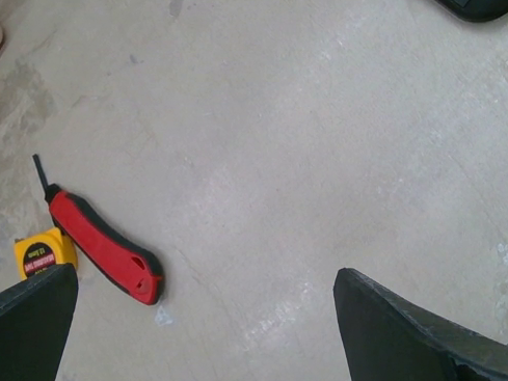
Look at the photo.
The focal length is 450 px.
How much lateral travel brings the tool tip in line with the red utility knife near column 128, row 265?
Left by 77 mm.
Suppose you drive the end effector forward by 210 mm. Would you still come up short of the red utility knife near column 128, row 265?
No.
